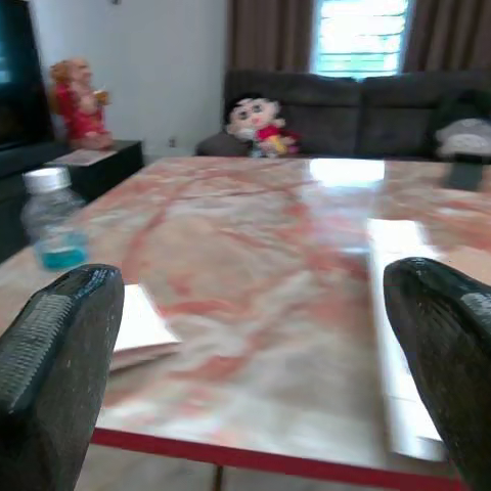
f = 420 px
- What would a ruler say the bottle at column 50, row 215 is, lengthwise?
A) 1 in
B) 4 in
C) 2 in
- B)
